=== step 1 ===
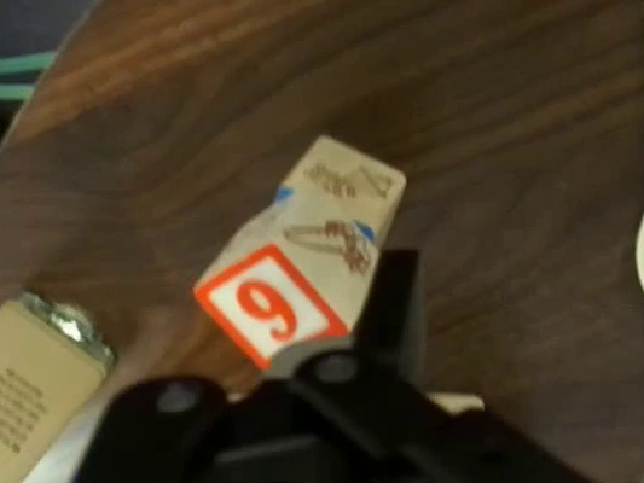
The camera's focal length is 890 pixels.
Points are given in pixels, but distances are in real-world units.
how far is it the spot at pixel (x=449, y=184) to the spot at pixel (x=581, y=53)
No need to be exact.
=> 2 in
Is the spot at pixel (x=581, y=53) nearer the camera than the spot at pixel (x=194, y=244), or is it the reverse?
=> the spot at pixel (x=581, y=53)
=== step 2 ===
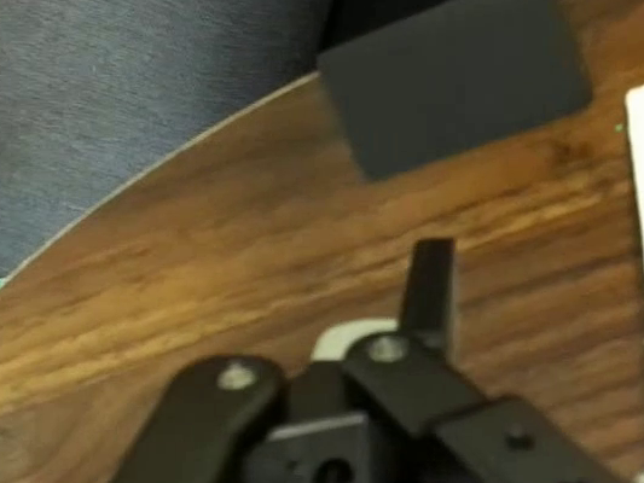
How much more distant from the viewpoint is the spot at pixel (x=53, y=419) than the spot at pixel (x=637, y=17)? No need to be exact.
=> 3 in
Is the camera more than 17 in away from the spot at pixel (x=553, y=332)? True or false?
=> false
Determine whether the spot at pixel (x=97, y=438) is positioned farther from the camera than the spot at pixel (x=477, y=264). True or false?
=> true
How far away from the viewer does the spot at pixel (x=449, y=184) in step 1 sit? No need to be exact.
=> 10 in
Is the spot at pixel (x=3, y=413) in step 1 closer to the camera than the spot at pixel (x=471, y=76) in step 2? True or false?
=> false
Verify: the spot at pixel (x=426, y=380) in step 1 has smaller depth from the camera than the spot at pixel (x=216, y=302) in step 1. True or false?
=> false
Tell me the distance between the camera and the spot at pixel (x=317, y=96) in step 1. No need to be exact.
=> 10 in
